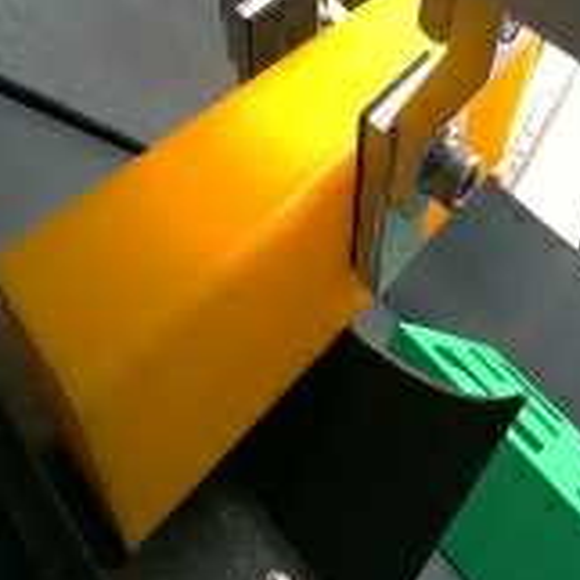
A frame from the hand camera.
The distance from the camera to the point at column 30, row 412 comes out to 137 mm.
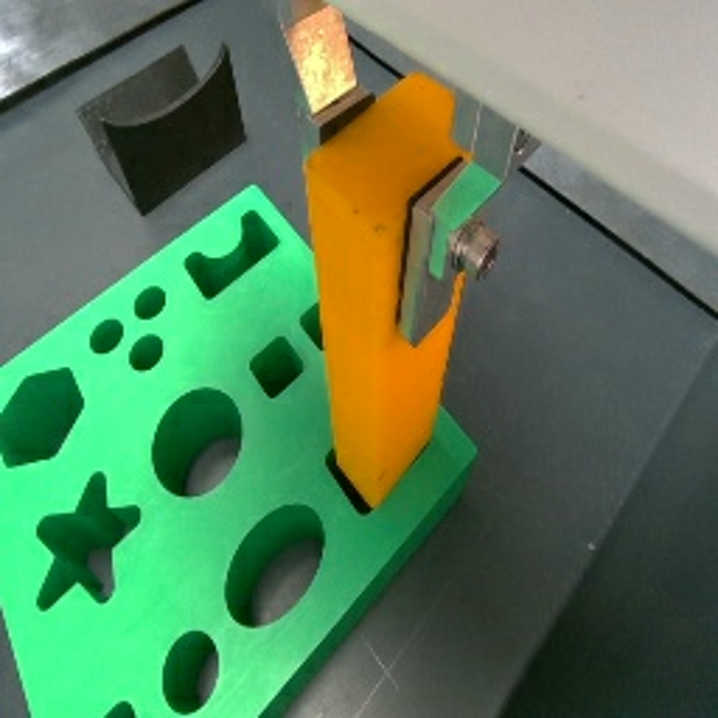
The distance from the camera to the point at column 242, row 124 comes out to 437 mm.
